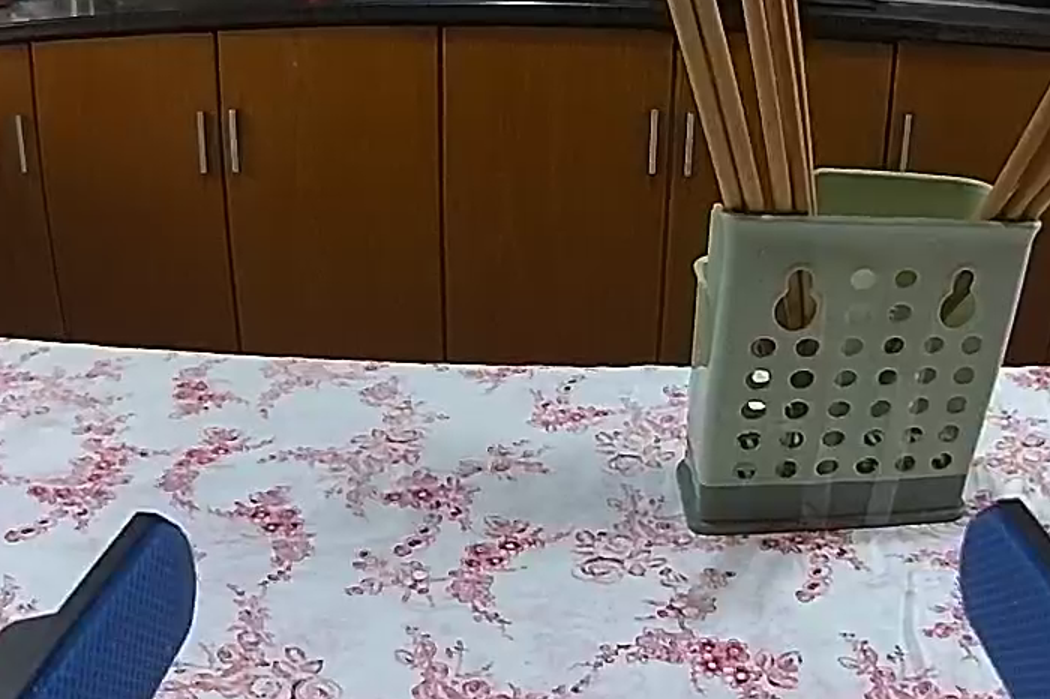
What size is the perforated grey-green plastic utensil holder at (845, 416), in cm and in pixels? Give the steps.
Physical span ≈ 15.5 cm
Edges: (840, 527), (875, 171)
Span in pixels = √((875 − 840)² + (527 − 171)²) = 358 px
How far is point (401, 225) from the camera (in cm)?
154.2
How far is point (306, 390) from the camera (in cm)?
47.2
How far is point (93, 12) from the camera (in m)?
1.46
